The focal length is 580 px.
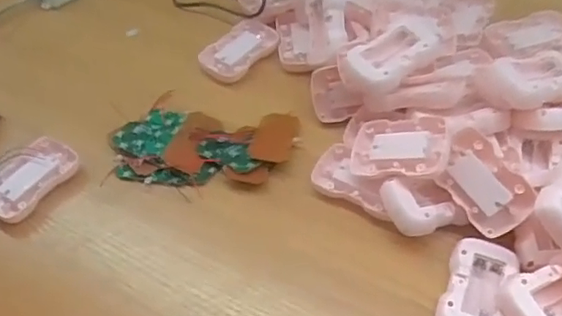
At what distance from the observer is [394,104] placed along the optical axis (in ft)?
1.774

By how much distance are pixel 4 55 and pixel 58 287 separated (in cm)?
33.5

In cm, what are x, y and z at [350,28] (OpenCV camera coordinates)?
(7.4, -13.7, 61.6)

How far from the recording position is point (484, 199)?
0.496 m

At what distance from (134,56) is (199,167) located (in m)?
0.215

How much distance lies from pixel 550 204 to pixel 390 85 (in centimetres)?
17.5

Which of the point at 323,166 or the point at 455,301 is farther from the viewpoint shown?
the point at 323,166

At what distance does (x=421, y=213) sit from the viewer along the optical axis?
49.2cm

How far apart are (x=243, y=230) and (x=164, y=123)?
6.04 inches

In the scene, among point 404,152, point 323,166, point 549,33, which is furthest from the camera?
point 549,33

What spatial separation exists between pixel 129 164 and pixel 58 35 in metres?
0.255

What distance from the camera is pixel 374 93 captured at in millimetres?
546

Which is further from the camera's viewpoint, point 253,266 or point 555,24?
point 555,24

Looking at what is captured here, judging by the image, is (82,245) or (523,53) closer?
(82,245)

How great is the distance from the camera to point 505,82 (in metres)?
0.506

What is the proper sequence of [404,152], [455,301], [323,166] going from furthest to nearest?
[323,166] > [404,152] > [455,301]

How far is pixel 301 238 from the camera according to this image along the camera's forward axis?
52.7 cm

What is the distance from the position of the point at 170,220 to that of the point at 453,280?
25.8 centimetres

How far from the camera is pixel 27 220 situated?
0.554 metres

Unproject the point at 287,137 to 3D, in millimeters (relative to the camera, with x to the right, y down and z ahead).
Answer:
(7, -21, 591)

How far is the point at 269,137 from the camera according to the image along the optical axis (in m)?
0.588

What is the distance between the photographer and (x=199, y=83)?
661mm

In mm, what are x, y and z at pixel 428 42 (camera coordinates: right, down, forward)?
(138, -108, 546)
